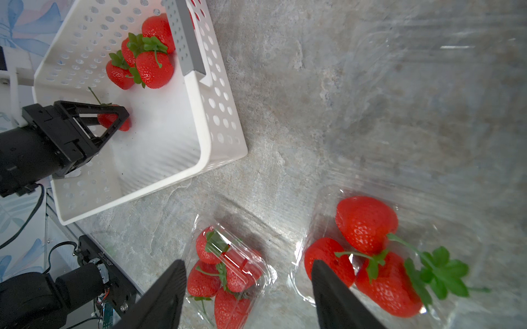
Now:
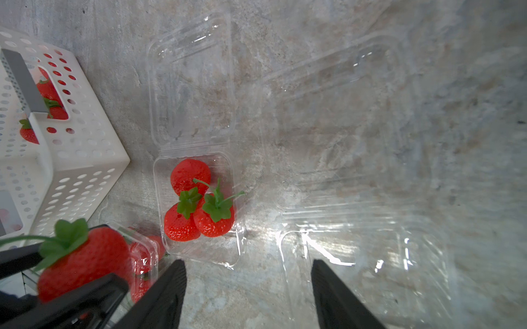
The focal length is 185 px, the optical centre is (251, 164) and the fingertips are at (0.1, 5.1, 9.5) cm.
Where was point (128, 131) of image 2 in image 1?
[255, 117]
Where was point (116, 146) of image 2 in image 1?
[239, 131]
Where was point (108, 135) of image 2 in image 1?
[233, 115]
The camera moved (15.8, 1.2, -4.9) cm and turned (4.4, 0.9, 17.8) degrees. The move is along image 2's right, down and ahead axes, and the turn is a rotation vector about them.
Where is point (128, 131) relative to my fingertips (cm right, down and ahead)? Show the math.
In image 1: (255, 117)
Lens distortion: small
Corrected for the turn = (255, 117) rotated by (-4.4, -0.9, -17.8) degrees = (240, 133)
Parallax in x = 240 − 128 = 112 px
Pixels from centre = 240 − 251 = -11 px
Depth = (focal length × move right − pixels from centre × move ahead) / parallax = (185 × 15.8 − (-11) × (-4.9)) / 112 = (2923 − 53.9) / 112 = 2869.1 / 112 = 25.6 cm
Right of the camera ≈ -17.1 cm
Down from the camera ≈ -4.2 cm
From the fingertips = (right, down, depth) − fingertips = (-17.1, -4.2, 25.6) − (0.1, 5.1, 9.5) = (-17.2, -9.3, 16.1) cm
Between the fingers? no
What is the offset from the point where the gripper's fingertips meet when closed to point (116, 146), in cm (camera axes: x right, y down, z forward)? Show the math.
In image 1: (239, 131)
Lens distortion: small
Corrected for the turn = (239, 131) rotated by (-4.4, -0.9, -17.8) degrees = (229, 151)
Parallax in x = 229 − 116 = 113 px
Pixels from centre = 229 − 251 = -22 px
Depth = (focal length × move right − pixels from centre × move ahead) / parallax = (185 × 15.8 − (-22) × (-4.9)) / 113 = (2923 − 107.8) / 113 = 2815.2 / 113 = 24.9 cm
Right of the camera = (x − centre x) × depth / focal length = (116 − 251) × 24.9 / 185 = -18.2 cm
Down from the camera = (y − centre y) × depth / focal length = (146 − 164) × 24.9 / 185 = -2.4 cm
From the fingertips = (right, down, depth) − fingertips = (-18.2, -2.4, 24.9) − (0.1, 5.1, 9.5) = (-18.3, -7.5, 15.4) cm
Between the fingers? no
